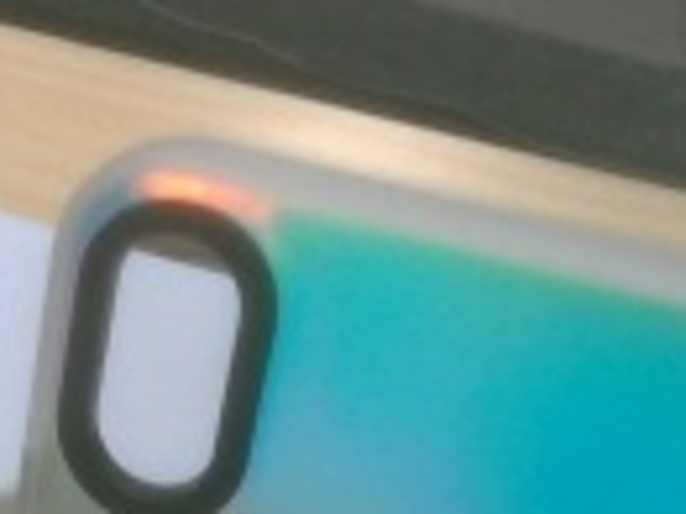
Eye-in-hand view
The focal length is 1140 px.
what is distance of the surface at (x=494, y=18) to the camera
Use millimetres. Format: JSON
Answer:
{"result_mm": 1565}
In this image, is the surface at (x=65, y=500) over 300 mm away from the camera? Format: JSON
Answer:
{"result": false}
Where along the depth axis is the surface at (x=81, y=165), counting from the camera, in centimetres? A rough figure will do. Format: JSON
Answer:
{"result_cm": 33}
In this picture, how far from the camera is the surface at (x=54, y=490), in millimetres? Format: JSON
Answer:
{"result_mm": 113}
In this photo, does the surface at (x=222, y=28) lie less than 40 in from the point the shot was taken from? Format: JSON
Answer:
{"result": false}
